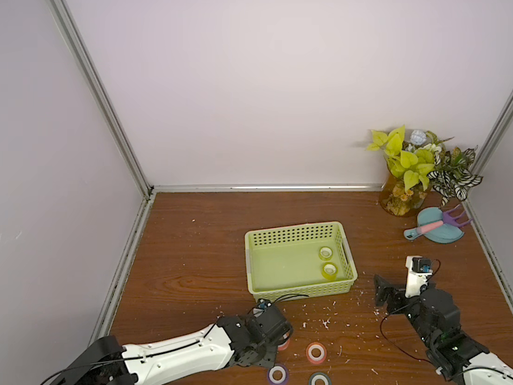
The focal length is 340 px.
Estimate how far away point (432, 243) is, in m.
1.074
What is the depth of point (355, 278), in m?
0.905
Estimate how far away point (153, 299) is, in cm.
98.1
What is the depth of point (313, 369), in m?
0.838
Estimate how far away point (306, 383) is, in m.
0.808
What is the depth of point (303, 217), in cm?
114.9
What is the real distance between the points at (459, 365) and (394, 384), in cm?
26.9
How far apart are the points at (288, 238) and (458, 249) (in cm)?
54.9
